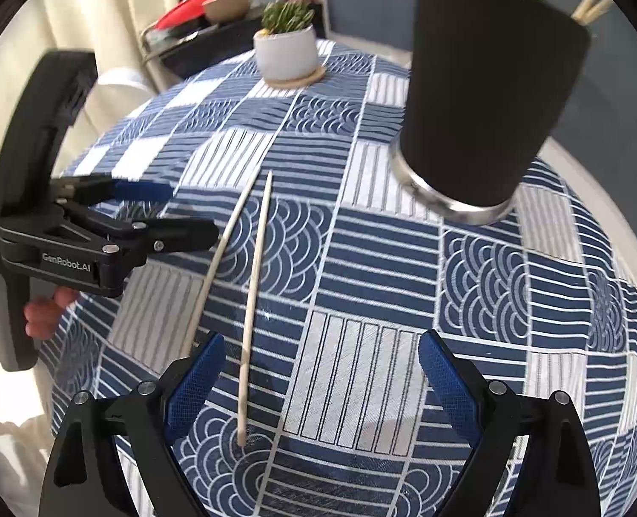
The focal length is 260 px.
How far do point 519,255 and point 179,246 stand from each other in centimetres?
22.0

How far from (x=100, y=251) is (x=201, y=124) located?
23.7 centimetres

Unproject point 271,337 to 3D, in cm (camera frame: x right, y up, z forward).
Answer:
(-2.7, -4.5, 14.4)

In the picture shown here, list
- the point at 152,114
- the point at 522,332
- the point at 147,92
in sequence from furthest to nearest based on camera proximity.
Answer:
the point at 147,92
the point at 152,114
the point at 522,332

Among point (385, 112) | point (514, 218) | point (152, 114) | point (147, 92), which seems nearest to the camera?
point (514, 218)

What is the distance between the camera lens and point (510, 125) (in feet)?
0.318

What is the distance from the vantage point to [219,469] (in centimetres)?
10.8

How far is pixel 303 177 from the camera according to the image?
19.6 centimetres

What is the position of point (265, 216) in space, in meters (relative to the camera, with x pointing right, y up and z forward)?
(-0.037, 0.029, 0.181)

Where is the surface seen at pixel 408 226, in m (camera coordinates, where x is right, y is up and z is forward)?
(0.061, 0.022, 0.169)

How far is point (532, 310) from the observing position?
5.21 inches

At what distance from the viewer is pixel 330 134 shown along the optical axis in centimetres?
21.9

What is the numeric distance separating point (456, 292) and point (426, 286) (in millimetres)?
20

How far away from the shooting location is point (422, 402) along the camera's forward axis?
0.119 meters

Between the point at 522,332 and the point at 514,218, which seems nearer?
the point at 522,332

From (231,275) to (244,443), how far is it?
10.5 centimetres

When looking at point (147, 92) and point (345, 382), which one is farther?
point (147, 92)

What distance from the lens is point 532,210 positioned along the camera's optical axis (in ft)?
0.546

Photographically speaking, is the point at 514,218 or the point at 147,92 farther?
the point at 147,92

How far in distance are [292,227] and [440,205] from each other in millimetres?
105

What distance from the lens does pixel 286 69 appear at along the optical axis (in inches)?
9.67

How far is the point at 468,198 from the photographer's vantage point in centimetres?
15.5

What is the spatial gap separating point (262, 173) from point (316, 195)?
52 millimetres
